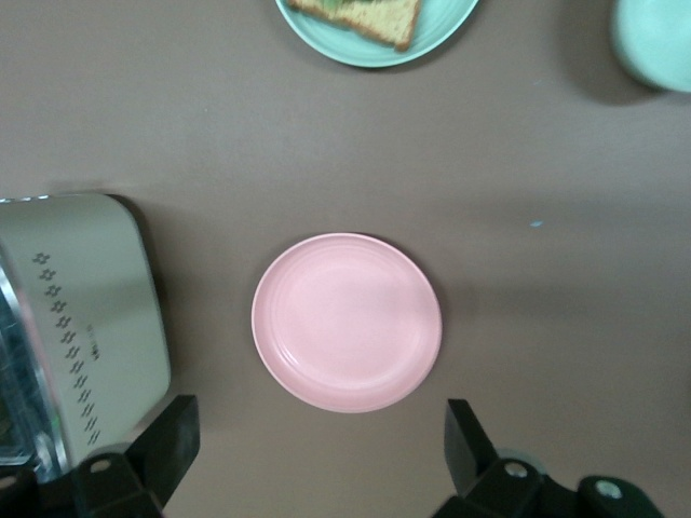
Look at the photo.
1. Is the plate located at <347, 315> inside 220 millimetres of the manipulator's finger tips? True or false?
False.
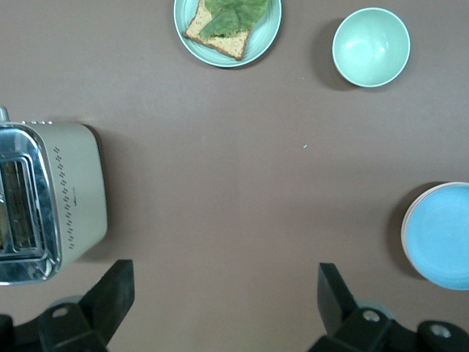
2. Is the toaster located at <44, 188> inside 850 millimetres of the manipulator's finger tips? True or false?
True.
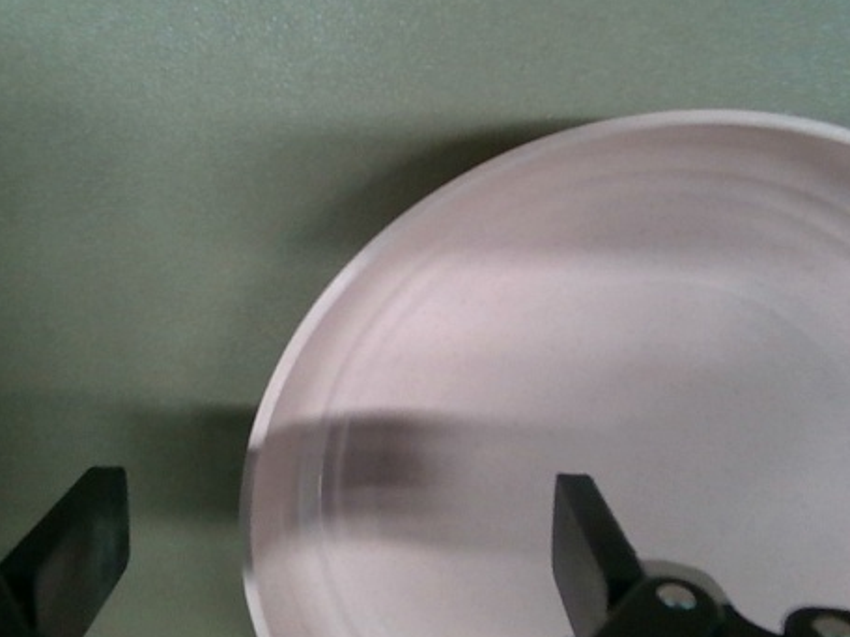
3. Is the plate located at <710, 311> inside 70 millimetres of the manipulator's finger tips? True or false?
False.
